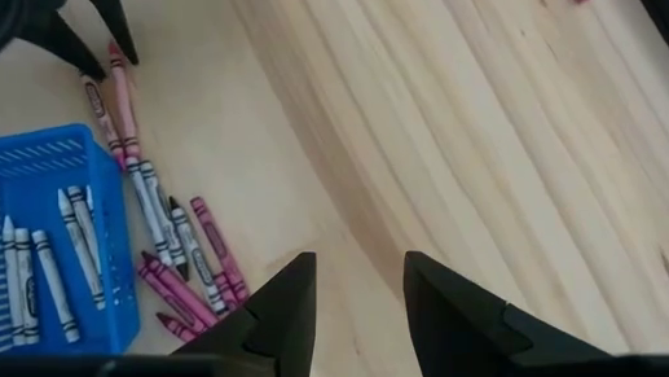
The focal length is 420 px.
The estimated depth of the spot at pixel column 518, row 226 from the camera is 305 mm.
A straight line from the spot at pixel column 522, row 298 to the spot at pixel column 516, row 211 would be 62 mm long.
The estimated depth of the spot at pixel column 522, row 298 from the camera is 299 mm.
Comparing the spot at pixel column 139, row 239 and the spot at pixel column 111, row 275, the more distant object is the spot at pixel column 139, row 239.
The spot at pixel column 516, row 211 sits 305 mm from the camera.
